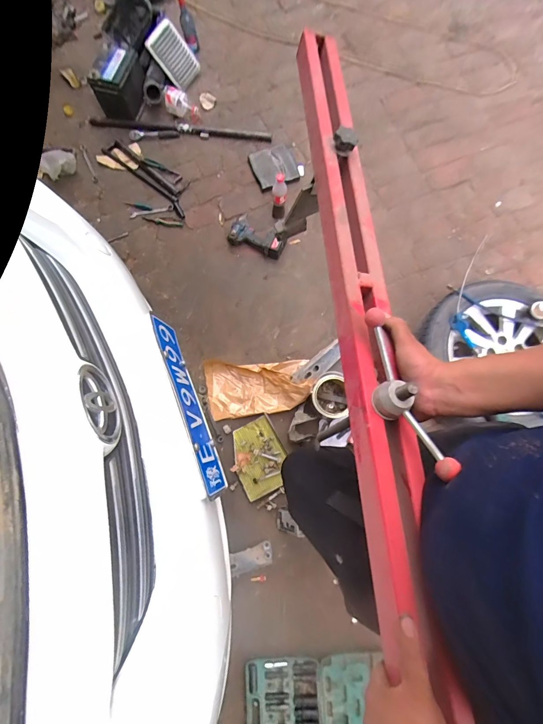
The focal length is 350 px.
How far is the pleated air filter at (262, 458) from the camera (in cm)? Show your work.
Opposite edges: (241, 427), (274, 492)
Physical span parallel to the image plane ≈ 27.1 cm
Apparent span = sqrt((274 - 241)^2 + (492 - 427)^2) = 73 px
Distance = focal length * physical span / apparent span = 350 * 27.1 / 73 = 129.9 cm
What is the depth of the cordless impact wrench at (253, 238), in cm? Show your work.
Opposite edges: (230, 227), (284, 248)
Physical span parallel to the image plane ≈ 22.9 cm
Apparent span = sqrt((284 - 230)^2 + (248 - 227)^2) = 58 px
Distance = focal length * physical span / apparent span = 350 * 22.9 / 58 = 138.2 cm
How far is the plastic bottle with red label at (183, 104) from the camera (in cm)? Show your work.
Opposite edges: (163, 95), (200, 116)
Physical span parallel to the image plane ≈ 16.6 cm
Apparent span = sqrt((200 - 163)^2 + (116 - 95)^2) = 43 px
Distance = focal length * physical span / apparent span = 350 * 16.6 / 43 = 135.1 cm
